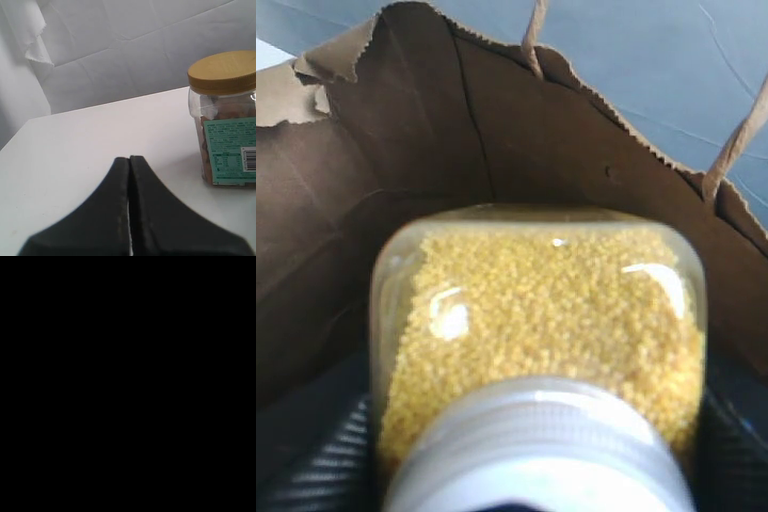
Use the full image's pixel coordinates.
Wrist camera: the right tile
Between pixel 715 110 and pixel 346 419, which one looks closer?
pixel 346 419

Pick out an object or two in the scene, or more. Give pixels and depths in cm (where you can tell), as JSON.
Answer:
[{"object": "yellow bottle", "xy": [540, 320], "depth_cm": 7.9}, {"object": "brown inner wall", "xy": [316, 236]}]

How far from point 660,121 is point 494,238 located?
597mm

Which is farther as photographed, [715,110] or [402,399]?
[715,110]

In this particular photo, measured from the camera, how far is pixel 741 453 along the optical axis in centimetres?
6.6

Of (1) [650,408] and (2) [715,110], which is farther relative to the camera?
(2) [715,110]

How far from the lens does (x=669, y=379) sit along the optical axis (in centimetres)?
7.8

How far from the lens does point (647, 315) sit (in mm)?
80

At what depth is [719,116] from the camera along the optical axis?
23.48 inches

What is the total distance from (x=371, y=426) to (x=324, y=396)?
0.034ft

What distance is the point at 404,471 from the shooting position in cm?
7.3

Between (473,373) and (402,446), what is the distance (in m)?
0.014

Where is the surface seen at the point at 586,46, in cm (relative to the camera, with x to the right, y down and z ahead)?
(8.9, -24.8, 61.2)

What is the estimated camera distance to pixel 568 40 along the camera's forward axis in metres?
0.615

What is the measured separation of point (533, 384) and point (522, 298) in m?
0.013

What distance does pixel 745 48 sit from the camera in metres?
0.547

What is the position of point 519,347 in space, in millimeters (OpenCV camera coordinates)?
(1, 13, 78)

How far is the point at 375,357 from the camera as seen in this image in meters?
0.083
